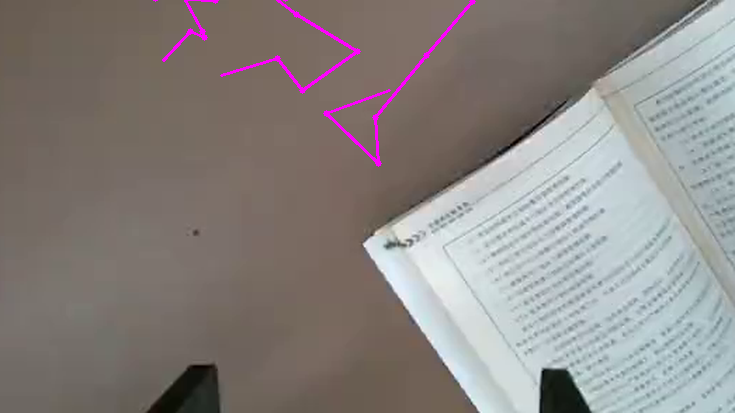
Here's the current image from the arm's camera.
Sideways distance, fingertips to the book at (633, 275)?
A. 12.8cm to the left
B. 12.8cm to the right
B
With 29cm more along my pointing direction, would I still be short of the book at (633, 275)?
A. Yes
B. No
B
